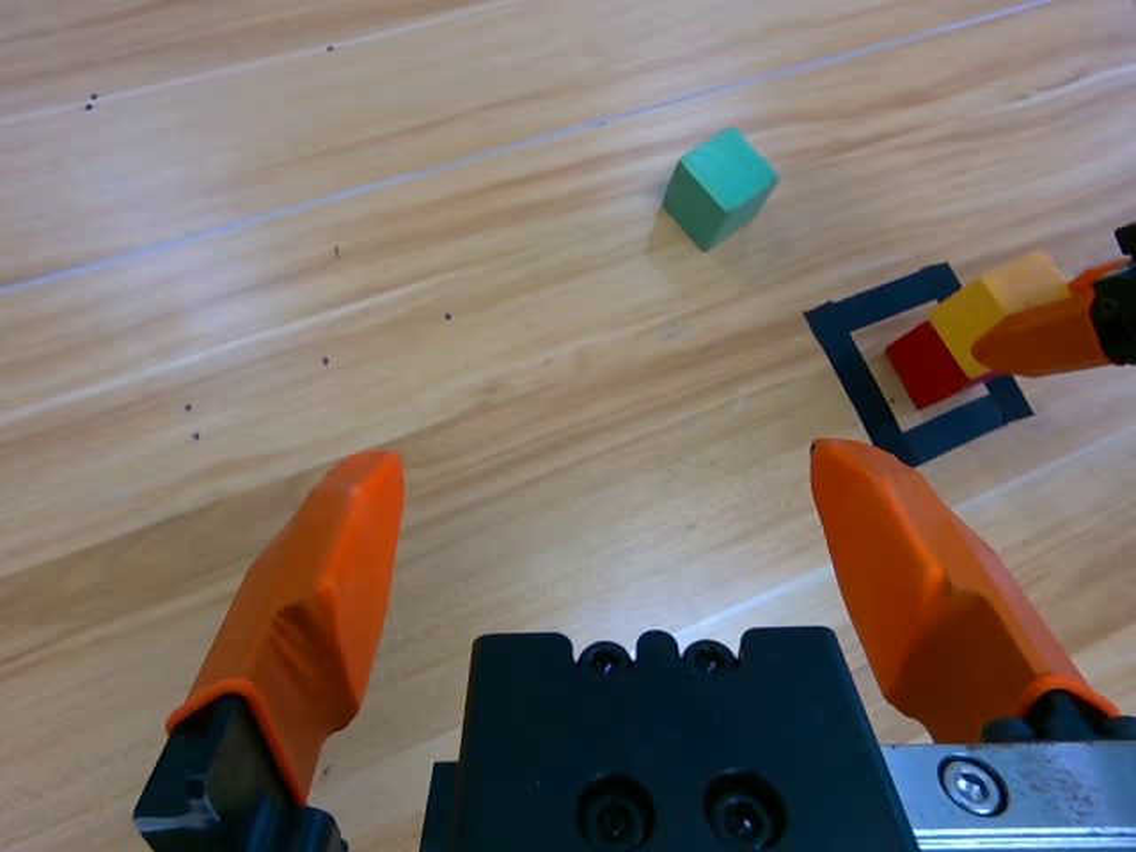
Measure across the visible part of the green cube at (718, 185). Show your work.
Actual size ≈ 5.6 cm
Edges: (677, 224), (756, 151)
Size in pixels = sqrt((756 - 677)^2 + (224 - 151)^2) = 108 px
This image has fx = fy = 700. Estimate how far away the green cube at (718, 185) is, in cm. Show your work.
Depth = focal length * actual size / size in pixels = 700 * 5.6 / 108 = 36.3 cm
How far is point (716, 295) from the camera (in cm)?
39.3
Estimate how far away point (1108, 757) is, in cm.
7.0
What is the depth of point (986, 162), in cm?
44.0
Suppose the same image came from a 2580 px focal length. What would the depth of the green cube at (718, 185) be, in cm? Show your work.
Depth = focal length * actual size / size in pixels = 2580 * 5.6 / 108 = 133.8 cm
